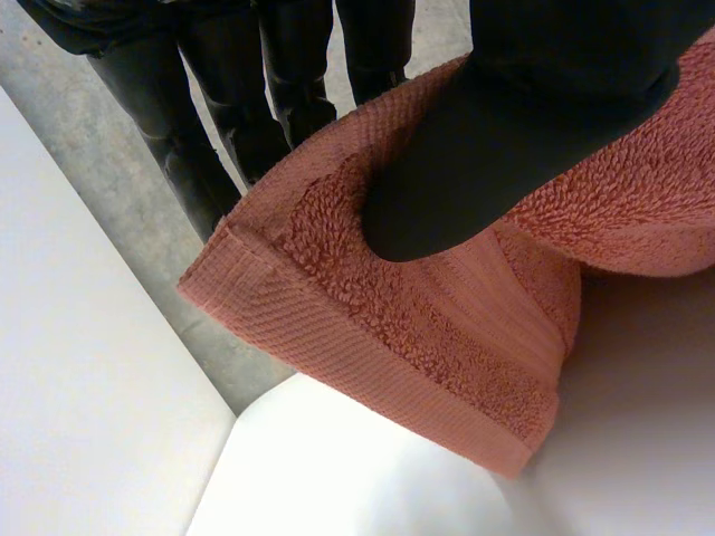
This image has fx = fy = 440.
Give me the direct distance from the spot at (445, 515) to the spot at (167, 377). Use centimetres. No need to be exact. 39
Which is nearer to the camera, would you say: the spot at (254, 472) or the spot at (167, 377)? spot at (254, 472)
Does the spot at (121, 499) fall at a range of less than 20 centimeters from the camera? Nope
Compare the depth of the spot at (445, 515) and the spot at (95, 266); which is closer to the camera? spot at (445, 515)
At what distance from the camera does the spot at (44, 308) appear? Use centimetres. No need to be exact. 40
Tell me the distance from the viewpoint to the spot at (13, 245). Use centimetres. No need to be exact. 42
